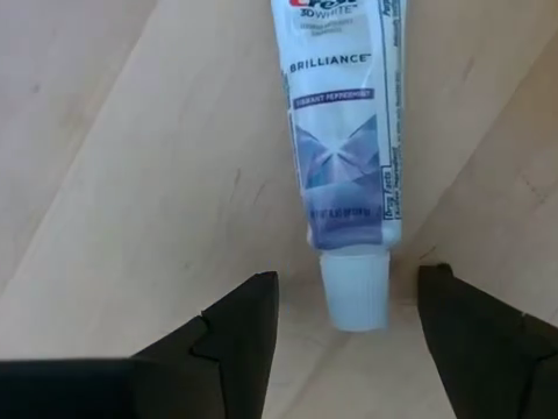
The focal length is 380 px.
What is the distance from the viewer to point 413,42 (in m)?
0.090

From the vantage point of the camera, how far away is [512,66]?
88mm

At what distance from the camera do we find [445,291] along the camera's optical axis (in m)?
0.085

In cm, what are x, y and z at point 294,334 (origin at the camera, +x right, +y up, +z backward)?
(0.4, -3.4, -10.3)

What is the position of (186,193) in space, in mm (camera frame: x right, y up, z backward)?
(-24, 4, -101)

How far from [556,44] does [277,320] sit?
0.097m

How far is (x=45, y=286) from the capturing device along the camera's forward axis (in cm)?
11.0

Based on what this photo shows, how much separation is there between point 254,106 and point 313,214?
0.112 feet

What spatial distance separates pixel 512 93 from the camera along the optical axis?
88 mm

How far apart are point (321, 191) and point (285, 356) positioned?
52 mm

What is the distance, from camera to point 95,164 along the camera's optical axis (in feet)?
0.338

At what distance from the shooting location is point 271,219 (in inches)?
3.92

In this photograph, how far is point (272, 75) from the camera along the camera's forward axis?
9.5 cm

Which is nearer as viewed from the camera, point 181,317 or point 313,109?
point 313,109

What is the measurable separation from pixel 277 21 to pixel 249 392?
0.256ft

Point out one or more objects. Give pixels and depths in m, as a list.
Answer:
- white toothpaste tube (340,140): 0.076 m

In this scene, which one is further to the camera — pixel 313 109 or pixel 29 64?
pixel 29 64

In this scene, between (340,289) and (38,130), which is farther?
(38,130)
